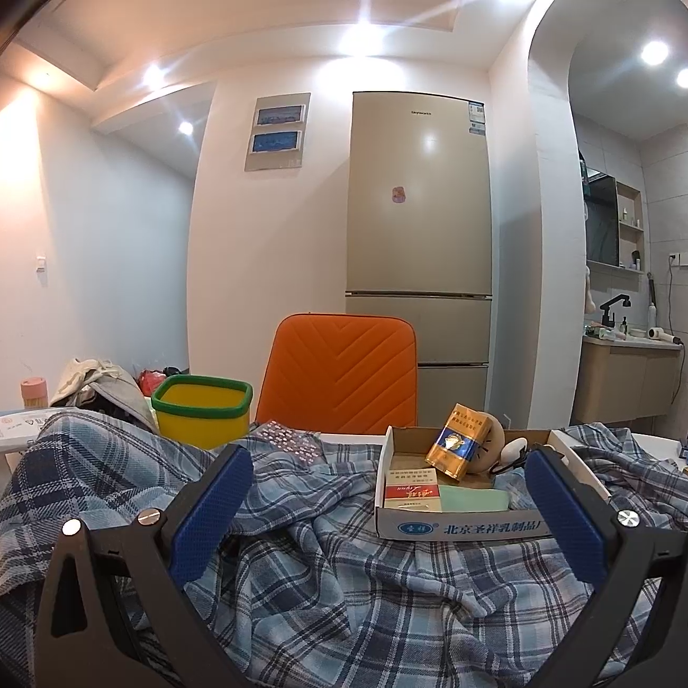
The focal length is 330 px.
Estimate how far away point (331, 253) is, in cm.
153.5
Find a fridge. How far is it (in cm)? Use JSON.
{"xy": [418, 206], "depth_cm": 104.2}
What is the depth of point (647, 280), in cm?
164.4
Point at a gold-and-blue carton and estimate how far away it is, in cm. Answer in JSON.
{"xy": [451, 454], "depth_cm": 37.8}
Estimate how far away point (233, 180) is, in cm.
142.8
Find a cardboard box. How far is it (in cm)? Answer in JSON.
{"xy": [407, 445], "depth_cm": 43.7}
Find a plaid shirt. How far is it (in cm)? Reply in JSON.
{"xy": [309, 600], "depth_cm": 18.7}
